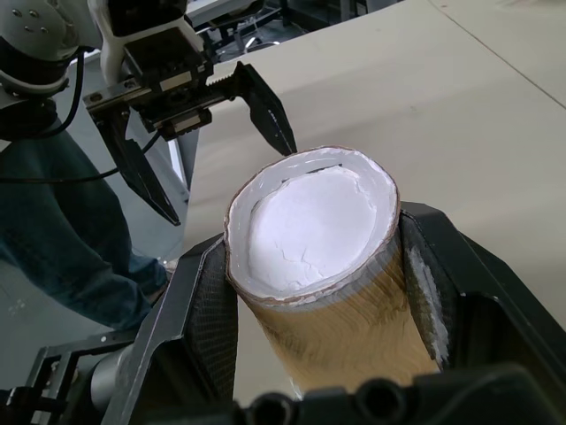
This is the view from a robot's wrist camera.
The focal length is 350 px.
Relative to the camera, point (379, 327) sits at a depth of 3.3 inches.
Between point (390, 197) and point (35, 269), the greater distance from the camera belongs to point (35, 269).
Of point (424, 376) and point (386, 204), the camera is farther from point (386, 204).
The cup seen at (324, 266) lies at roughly 3.3 inches from the camera.
